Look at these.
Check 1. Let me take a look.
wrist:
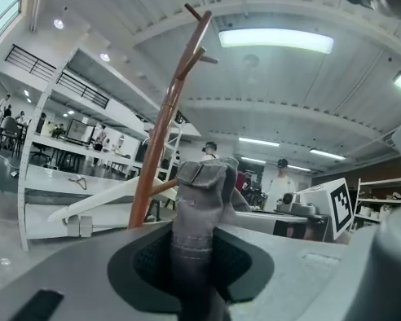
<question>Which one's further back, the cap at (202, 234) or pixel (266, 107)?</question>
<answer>pixel (266, 107)</answer>
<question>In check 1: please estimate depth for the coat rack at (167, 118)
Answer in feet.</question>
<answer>about 0.9 ft</answer>
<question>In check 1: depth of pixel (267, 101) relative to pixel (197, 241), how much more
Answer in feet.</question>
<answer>about 7.6 ft</answer>
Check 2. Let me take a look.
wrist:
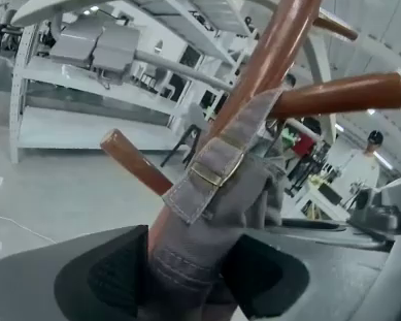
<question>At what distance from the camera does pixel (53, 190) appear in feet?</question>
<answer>about 2.6 ft</answer>
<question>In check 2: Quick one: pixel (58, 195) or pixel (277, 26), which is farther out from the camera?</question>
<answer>pixel (58, 195)</answer>
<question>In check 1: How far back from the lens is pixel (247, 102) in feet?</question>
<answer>about 8.6 ft</answer>
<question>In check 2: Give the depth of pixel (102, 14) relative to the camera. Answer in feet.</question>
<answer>about 5.7 ft</answer>
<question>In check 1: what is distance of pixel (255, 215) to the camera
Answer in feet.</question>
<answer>about 0.4 ft</answer>
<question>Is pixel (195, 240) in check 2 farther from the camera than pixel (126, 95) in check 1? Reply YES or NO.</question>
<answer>NO</answer>
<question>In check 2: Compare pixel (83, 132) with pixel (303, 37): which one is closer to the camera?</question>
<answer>pixel (303, 37)</answer>
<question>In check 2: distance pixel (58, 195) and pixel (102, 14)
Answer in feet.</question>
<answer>about 10.0 ft</answer>
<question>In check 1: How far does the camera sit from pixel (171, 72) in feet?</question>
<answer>about 7.2 ft</answer>
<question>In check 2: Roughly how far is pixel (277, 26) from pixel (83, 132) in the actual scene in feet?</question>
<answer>about 5.4 ft</answer>
